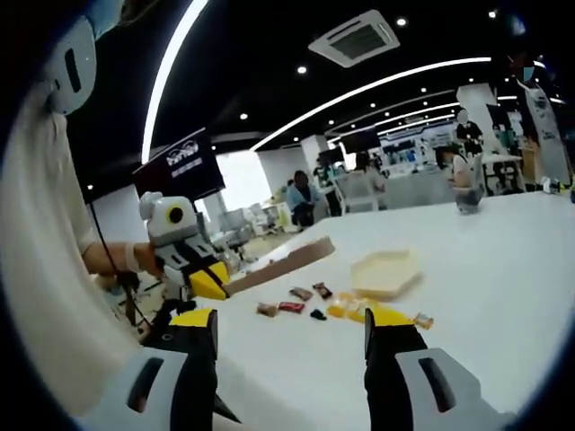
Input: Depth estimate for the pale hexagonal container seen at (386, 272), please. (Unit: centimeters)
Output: 48.5 cm
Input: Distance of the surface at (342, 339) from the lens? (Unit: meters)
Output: 0.325 m
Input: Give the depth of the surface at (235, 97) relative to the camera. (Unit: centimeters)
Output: 276.2 cm
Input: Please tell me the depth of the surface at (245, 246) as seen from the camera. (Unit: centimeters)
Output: 462.1 cm
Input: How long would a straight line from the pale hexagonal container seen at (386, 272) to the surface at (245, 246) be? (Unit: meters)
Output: 4.389 m
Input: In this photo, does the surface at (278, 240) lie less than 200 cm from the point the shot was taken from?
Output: nope
